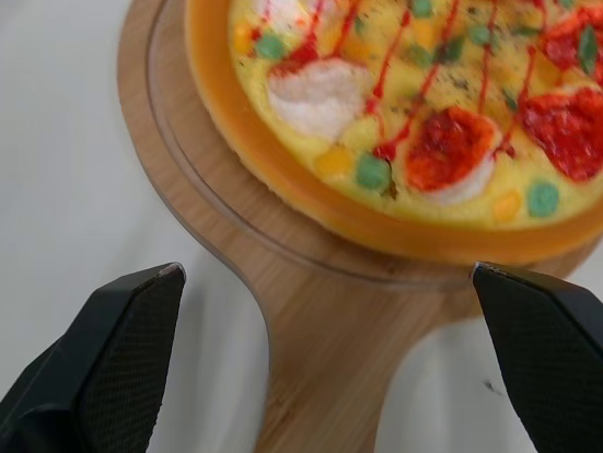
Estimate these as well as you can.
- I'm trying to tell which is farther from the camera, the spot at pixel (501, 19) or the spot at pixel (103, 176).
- The spot at pixel (501, 19) is deeper.
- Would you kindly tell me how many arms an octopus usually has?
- An octopus usually has eight arms.
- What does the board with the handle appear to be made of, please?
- Wood
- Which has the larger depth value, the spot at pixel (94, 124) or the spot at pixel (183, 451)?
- The spot at pixel (94, 124) is deeper.
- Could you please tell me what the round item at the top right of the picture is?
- A pizza, possibly a toy one
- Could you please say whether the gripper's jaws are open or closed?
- The gripper's jaws are open, with a gap between them.
